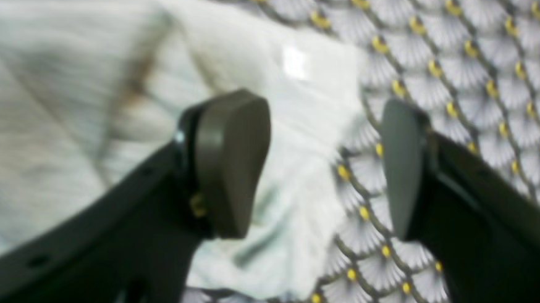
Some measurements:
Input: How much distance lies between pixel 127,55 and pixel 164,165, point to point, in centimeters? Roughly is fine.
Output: around 11cm
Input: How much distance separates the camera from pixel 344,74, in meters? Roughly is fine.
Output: around 0.19m
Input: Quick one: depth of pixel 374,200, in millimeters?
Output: around 198mm
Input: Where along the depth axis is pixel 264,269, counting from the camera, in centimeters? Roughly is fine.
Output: around 18cm
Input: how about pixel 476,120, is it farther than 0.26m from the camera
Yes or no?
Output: no
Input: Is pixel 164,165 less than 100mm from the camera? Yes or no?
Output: yes
